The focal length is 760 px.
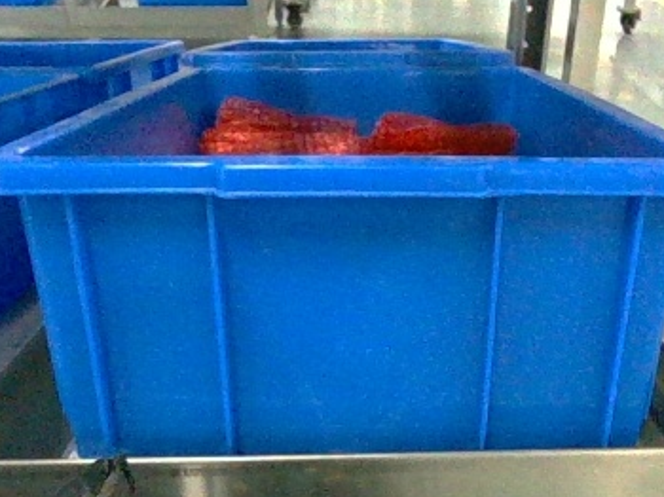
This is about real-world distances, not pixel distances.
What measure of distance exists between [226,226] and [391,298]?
0.276ft

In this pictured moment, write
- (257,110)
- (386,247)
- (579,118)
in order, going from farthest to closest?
(257,110), (579,118), (386,247)

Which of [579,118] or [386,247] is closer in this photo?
[386,247]

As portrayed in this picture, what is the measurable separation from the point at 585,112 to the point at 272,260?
28.7cm

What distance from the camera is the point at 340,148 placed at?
27.58 inches

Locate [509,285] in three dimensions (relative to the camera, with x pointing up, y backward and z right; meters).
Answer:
(-0.018, -0.360, 0.084)

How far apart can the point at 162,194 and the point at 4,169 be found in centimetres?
6.9

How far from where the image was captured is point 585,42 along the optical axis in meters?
1.031

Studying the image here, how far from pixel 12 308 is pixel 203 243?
0.285 meters

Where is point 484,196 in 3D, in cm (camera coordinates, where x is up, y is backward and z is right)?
(2.2, -33.4, 6.7)

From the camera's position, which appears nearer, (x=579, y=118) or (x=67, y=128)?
(x=67, y=128)

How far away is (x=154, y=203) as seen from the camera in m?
0.350

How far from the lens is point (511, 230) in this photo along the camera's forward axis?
349 millimetres

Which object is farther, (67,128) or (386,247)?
(67,128)

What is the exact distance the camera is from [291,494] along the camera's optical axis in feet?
1.215

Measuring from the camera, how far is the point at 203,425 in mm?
394

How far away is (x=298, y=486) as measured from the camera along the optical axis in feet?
1.212

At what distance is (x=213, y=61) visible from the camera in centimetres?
80.7

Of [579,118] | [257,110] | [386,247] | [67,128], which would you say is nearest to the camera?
[386,247]

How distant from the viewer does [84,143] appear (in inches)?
17.74

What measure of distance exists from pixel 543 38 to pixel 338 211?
80.1cm

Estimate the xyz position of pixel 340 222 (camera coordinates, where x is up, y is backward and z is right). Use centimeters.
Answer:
(1.1, -34.9, 0.4)

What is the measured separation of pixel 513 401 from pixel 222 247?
16.6 cm
